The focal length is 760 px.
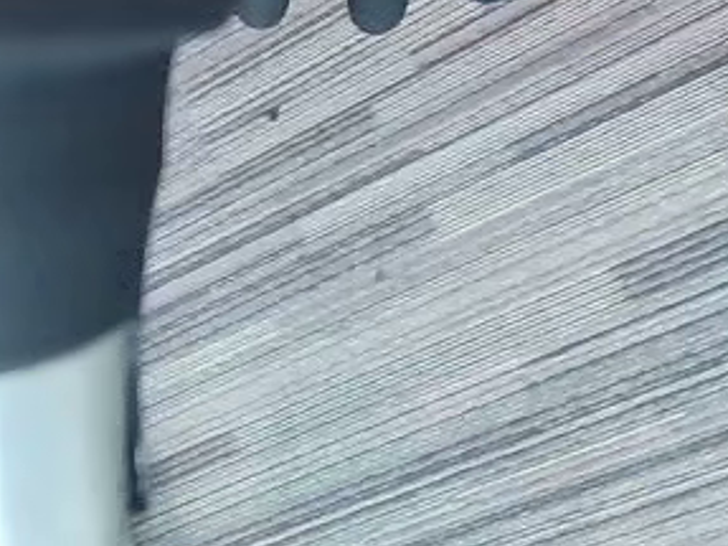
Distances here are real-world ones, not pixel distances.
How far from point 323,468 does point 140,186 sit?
1.773 feet

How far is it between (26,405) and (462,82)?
21.36 inches

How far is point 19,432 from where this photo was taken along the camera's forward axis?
60mm

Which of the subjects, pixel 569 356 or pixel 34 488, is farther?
pixel 569 356

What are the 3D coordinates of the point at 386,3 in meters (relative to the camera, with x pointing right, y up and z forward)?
(0.006, 0.066, 0.183)

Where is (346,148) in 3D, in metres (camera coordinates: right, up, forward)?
(-0.014, 0.097, 0.590)

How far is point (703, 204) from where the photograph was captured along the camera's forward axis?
0.53m

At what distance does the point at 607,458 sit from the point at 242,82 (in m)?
0.38

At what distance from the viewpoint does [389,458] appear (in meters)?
0.57

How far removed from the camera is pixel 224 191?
61.6 cm

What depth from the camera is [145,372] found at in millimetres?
626

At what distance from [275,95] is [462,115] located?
0.15 meters

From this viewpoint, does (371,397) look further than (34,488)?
Yes

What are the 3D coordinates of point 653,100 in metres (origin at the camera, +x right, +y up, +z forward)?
(0.192, 0.118, 0.538)

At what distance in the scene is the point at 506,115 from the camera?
56.2 centimetres

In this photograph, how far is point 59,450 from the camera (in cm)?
6.3

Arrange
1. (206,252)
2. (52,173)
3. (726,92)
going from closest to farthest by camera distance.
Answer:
(52,173) → (726,92) → (206,252)

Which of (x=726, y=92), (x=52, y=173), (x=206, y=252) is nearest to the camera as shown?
(x=52, y=173)

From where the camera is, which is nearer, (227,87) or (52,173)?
(52,173)

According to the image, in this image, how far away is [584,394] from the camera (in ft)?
1.77

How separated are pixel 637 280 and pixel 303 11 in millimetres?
320

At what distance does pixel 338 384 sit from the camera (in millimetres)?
583

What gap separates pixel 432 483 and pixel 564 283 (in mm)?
166
